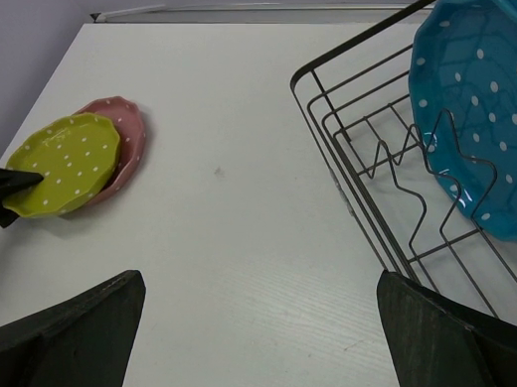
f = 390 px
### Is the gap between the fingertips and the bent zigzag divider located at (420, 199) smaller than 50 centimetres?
Yes.

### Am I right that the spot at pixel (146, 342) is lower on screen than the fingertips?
Yes.

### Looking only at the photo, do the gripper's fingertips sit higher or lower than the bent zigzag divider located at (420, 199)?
Lower.

